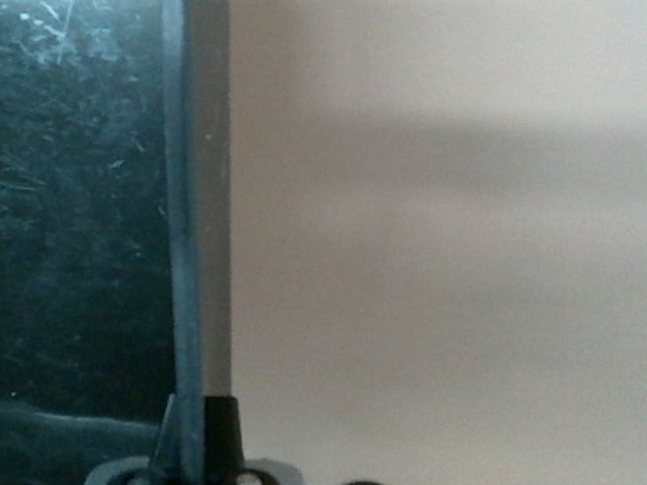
(1) Could you estimate how far the surface at 522,293 is from the camera? (in inches)
Solution: Around 13.1 in
(2) Could you estimate how far the surface at 151,51 is from the camera? (in inches)
Solution: Around 8.1 in
(3) Could you estimate how far the surface at 68,298 is from the camera? (in inches)
Solution: Around 9.0 in
(4) Could you estimate how far the surface at 24,201 is from the camera? (in inches)
Solution: Around 8.6 in
(5) Could you estimate how far the surface at 615,298 is from the camera? (in inches)
Solution: Around 13.2 in
(6) Could you estimate how far the surface at 396,112 is from the camera? (in inches)
Solution: Around 12.0 in
(7) What's the z-distance of the surface at 436,97 from the camera? (in inches)
Solution: Around 12.0 in
(8) The surface at 151,51 and the surface at 396,112: distance? (in inches)
Solution: Around 5.3 in
